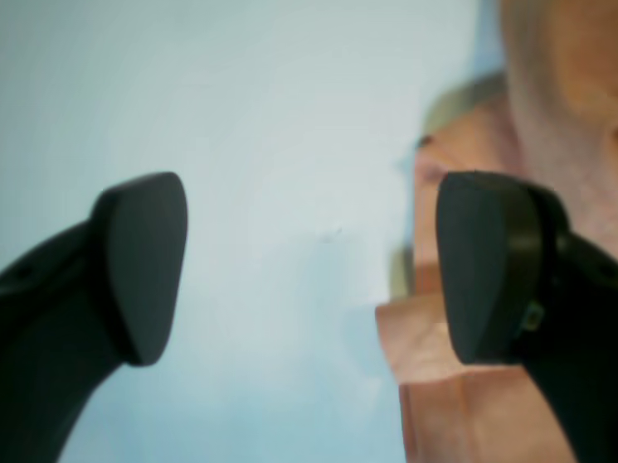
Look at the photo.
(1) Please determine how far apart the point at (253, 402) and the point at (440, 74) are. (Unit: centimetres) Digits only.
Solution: 18.3
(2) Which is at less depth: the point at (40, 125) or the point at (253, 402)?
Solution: point at (253, 402)
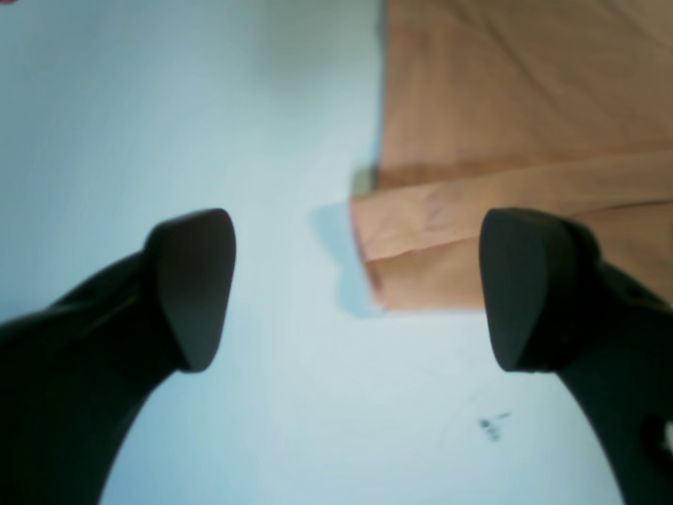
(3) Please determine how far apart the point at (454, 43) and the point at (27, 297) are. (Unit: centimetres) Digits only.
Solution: 30.2
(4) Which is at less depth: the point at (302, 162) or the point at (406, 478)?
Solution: point at (406, 478)
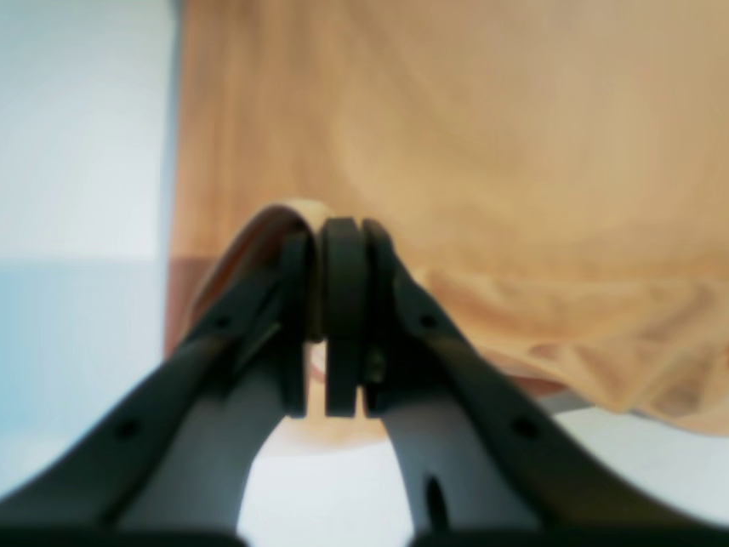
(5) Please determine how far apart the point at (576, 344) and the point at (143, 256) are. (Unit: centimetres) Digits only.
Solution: 20.7
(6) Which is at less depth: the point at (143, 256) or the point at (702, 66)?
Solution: point at (143, 256)
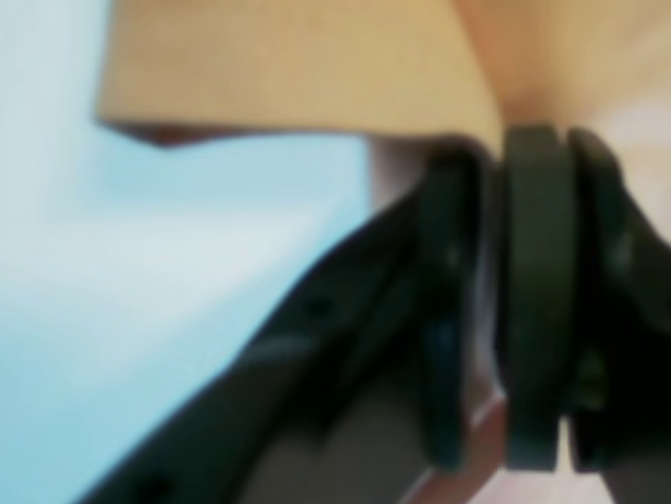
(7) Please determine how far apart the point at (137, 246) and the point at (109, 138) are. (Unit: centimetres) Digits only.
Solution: 1.8
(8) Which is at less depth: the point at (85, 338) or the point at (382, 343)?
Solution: point at (382, 343)
